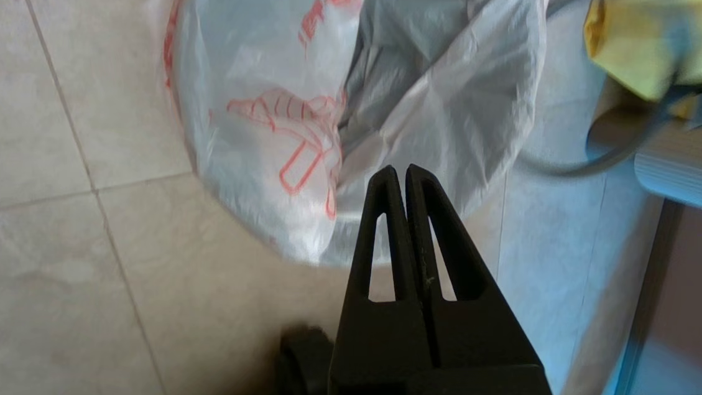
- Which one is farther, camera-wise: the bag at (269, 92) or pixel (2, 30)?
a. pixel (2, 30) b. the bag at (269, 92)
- a. pixel (2, 30)
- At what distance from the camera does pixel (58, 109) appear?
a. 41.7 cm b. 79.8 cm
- a. 41.7 cm
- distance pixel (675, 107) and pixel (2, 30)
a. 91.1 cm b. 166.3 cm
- a. 91.1 cm
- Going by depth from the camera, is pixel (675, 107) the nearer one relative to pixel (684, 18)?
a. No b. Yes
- a. No
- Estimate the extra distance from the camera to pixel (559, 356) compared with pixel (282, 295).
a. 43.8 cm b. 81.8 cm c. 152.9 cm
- a. 43.8 cm
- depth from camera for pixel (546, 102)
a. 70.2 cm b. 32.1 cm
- a. 70.2 cm
